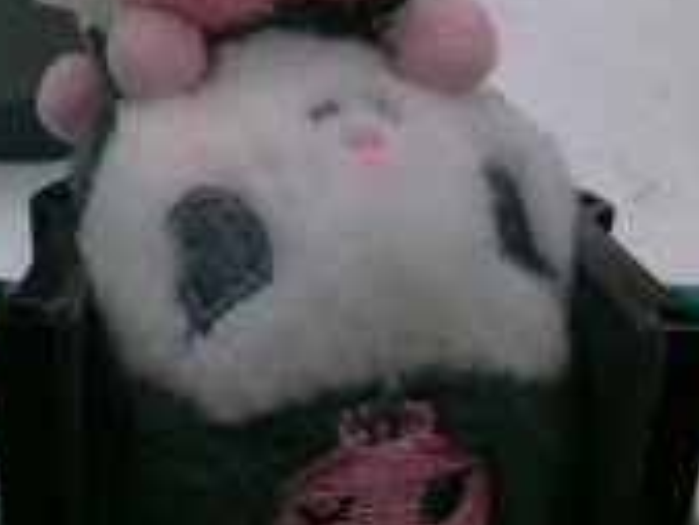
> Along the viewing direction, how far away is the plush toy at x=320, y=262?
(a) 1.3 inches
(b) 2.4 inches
(b) 2.4 inches
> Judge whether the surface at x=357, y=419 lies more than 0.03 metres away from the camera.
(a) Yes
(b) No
(a) Yes
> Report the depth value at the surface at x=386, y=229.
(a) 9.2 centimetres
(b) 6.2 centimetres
(b) 6.2 centimetres
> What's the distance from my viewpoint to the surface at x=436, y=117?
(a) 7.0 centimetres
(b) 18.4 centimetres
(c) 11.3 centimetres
(a) 7.0 centimetres
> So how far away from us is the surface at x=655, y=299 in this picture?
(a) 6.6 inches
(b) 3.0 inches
(b) 3.0 inches
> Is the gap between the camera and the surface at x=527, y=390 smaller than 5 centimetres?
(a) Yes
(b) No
(b) No
